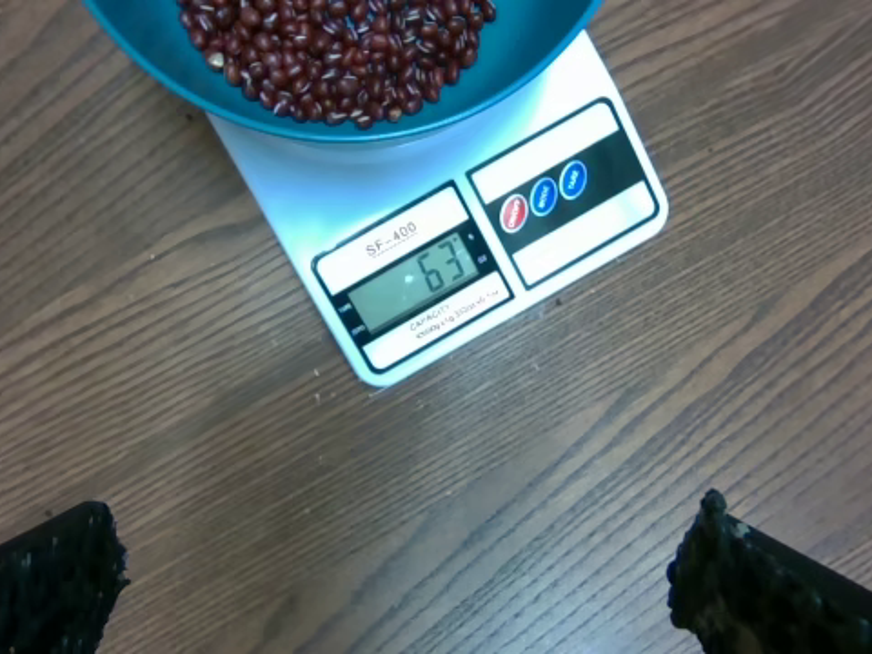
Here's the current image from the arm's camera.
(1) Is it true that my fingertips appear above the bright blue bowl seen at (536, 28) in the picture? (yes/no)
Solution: no
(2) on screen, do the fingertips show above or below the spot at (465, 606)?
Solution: above
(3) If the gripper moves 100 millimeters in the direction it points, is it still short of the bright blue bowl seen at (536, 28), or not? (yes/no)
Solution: yes
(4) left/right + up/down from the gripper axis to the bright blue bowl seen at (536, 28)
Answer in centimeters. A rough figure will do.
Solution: 4 right and 8 up
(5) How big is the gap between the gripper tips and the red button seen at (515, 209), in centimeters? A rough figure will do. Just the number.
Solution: 18
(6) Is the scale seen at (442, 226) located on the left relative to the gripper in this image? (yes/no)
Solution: no
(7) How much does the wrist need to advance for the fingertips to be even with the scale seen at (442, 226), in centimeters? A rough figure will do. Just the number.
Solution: 16
